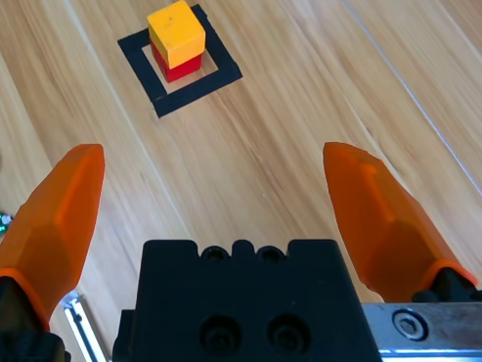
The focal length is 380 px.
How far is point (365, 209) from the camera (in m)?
0.115
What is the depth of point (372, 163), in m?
0.120
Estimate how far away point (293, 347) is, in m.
0.067
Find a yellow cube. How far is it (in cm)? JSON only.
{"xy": [176, 33], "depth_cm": 34.1}
